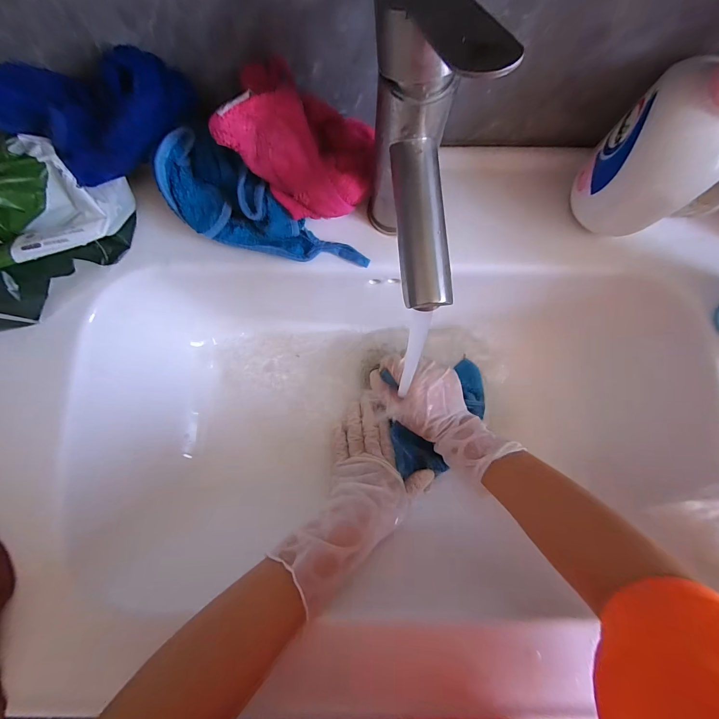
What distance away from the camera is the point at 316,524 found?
12.04 inches

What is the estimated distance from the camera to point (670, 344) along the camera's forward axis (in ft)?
1.022

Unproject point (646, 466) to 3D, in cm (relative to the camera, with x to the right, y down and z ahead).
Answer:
(27.8, 10.3, 32.6)

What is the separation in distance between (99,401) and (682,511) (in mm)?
537

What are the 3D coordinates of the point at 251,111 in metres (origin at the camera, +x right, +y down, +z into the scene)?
(-0.073, -0.168, 0.227)

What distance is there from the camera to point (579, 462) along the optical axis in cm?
37.4

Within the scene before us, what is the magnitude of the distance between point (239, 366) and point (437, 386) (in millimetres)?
241

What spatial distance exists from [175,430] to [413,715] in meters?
0.332

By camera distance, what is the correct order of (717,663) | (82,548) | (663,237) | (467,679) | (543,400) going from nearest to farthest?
(717,663), (467,679), (82,548), (663,237), (543,400)

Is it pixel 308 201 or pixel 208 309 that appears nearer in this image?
pixel 308 201

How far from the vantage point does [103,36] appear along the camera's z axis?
222mm

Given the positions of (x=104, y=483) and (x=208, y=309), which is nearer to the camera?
(x=104, y=483)

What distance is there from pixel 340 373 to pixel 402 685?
1.005 ft

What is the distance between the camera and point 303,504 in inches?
16.52

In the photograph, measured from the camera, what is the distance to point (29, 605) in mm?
274

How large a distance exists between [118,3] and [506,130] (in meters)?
0.299

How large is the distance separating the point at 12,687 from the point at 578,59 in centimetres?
63.5

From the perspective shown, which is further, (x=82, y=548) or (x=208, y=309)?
(x=208, y=309)

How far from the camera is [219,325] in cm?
40.0

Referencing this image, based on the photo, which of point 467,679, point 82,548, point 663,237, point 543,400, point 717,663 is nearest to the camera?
point 717,663

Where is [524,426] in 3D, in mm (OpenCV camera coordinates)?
(204, 83, 417)

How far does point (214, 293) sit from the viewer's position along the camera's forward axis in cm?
38.8

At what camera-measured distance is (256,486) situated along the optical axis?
409 mm
